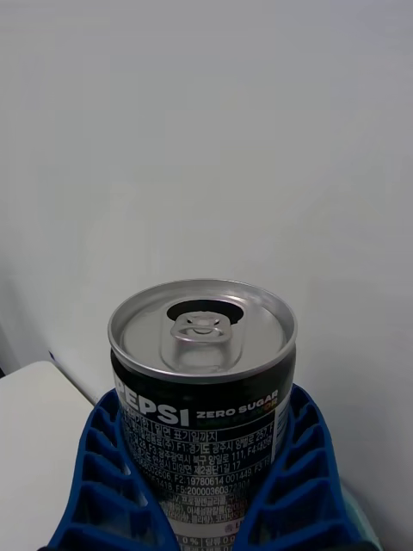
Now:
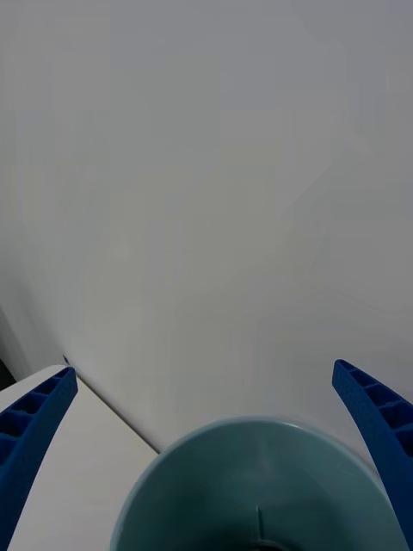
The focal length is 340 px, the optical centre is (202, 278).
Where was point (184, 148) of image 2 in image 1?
[176, 159]
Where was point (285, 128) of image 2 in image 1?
[276, 149]
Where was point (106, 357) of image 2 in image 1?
[95, 357]
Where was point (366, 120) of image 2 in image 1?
[357, 149]
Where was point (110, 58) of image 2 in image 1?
[103, 63]
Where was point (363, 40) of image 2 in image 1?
[357, 69]
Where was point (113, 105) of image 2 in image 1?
[105, 110]
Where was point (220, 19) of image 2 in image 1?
[214, 33]
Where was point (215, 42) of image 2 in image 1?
[209, 56]
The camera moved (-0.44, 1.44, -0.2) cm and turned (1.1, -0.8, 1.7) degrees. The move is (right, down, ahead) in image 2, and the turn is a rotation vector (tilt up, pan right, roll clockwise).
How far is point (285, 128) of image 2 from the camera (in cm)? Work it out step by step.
Same point in image 1: (276, 149)
Lens distortion: small
With the camera's turn undone = (276, 149) rotated by (-1.1, 0.8, -1.7) degrees = (277, 154)
Parallax in y = 154 - 128 = 26 px
Pixels from centre = 154 - 278 = -124 px
Depth = (focal length · move down - pixels from centre · move ahead) / parallax = (340 · 1.44 - (-124) · (-0.2)) / 26 = (489.6 - 24.8) / 26 = 464.8 / 26 = 17.9 cm
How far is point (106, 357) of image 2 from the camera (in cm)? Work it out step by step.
Same point in image 1: (95, 357)
Lens distortion: small
With the camera's turn undone = (95, 357) rotated by (-1.1, 0.8, -1.7) degrees = (102, 367)
Parallax in y = 367 - 357 = 10 px
Pixels from centre = 367 - 278 = 89 px
Depth = (focal length · move down - pixels from centre · move ahead) / parallax = (340 · 1.44 - 89 · (-0.2)) / 10 = (489.6 - (-17.8)) / 10 = 507.4 / 10 = 50.7 cm
